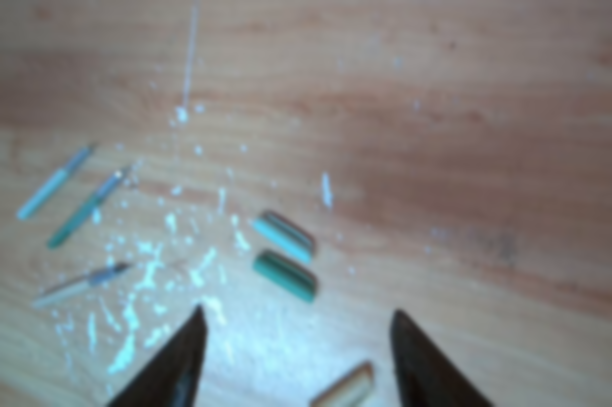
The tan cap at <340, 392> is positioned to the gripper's right.
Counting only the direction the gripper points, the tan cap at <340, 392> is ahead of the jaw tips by 5 centimeters.
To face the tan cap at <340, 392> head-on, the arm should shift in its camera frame down.
